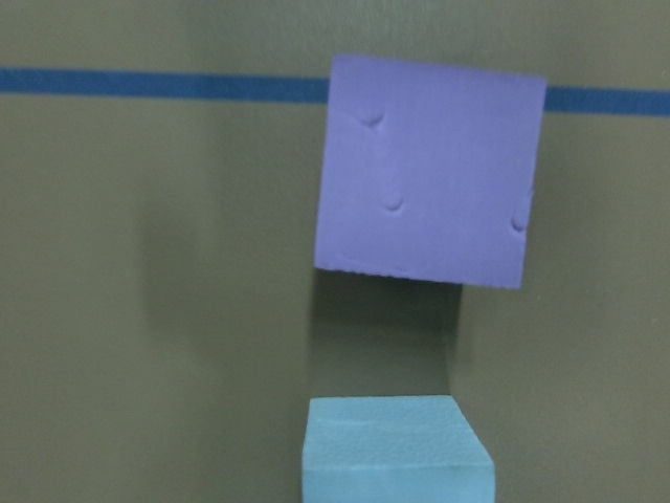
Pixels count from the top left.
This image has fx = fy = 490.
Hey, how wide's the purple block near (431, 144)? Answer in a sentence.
The true width of the purple block near (431, 144) is 5.9 cm.

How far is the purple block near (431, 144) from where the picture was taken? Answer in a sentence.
From the viewpoint of this photo, the purple block near (431, 144) is 13.7 cm away.

